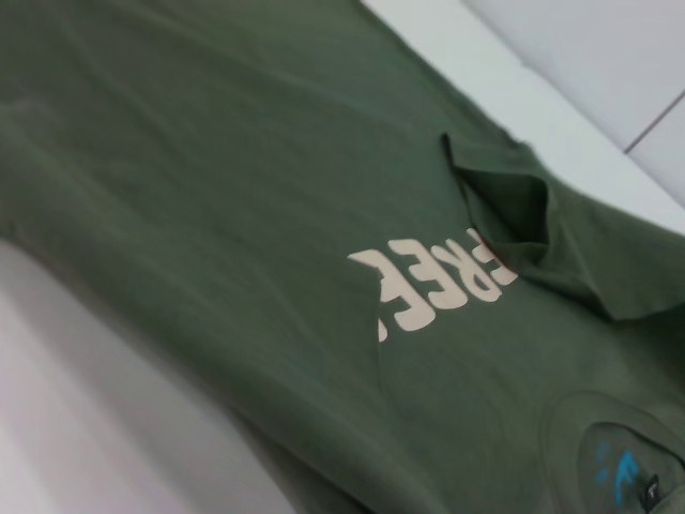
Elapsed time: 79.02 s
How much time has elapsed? The elapsed time is 79.02 s.
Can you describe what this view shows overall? A dark green piece of clothing, which looks like a shirt, lies across a pale surface. It has light lettering and a bit of blue print on it, and parts of the fabric are folded over.
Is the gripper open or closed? Can't tell, it isn't clearly visible.
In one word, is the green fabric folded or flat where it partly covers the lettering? Folded
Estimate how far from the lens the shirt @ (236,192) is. around 33.1 cm
